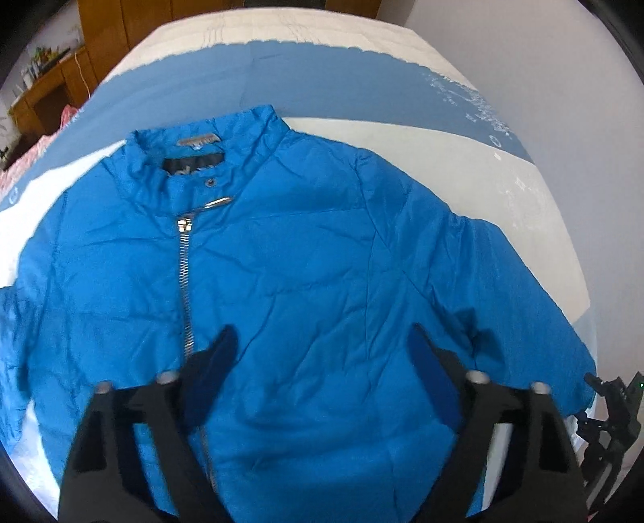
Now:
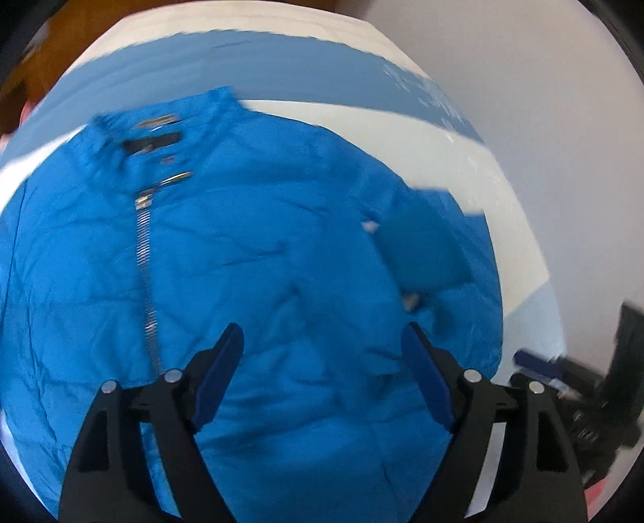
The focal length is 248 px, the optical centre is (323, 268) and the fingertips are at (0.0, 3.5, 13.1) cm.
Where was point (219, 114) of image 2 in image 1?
[262, 134]
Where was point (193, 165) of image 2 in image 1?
[236, 189]
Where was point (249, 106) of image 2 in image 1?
[292, 125]
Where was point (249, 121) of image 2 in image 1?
[292, 143]
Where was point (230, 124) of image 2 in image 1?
[273, 146]
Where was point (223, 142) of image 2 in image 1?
[267, 165]
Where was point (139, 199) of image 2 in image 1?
[181, 221]
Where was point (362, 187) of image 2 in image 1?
[407, 215]
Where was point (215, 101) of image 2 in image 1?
[258, 120]
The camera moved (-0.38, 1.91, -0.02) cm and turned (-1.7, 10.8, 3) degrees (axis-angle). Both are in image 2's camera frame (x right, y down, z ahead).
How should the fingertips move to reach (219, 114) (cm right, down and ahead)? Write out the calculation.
In image 1: (262, 134)
Lens distortion: too large to triangulate
Depth by eye ≈ 20.2 cm
Right of the camera ≈ -10.6 cm
Down from the camera ≈ -15.8 cm
From the fingertips = (right, down, depth) - fingertips = (-10.6, -15.8, 20.2) - (0.0, 3.5, 13.1) = (-10.6, -19.3, 7.1) cm
Between the fingers? no
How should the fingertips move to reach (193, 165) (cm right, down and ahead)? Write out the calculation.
In image 1: (236, 189)
Lens distortion: too large to triangulate
Depth by eye ≈ 17.9 cm
Right of the camera ≈ -11.2 cm
Down from the camera ≈ -8.9 cm
From the fingertips = (right, down, depth) - fingertips = (-11.2, -8.9, 17.9) - (0.0, 3.5, 13.1) = (-11.2, -12.4, 4.8) cm
Between the fingers? no
